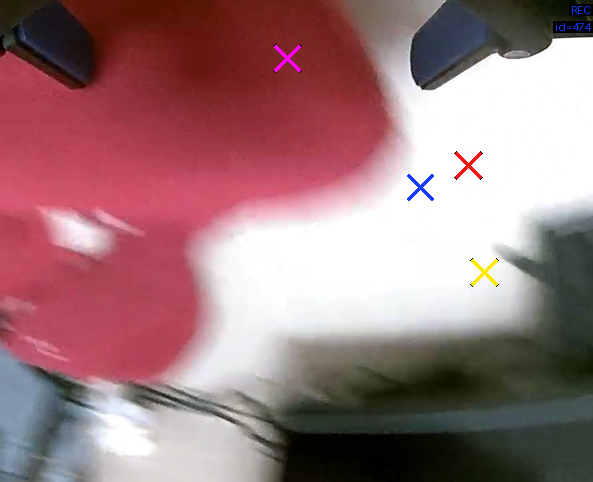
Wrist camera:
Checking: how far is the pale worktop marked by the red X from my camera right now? 0.266 meters
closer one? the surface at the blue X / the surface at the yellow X the surface at the blue X
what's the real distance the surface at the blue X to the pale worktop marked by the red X 0.032 meters
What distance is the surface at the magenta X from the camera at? 0.212 meters
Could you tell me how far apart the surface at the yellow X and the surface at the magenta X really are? 0.211 meters
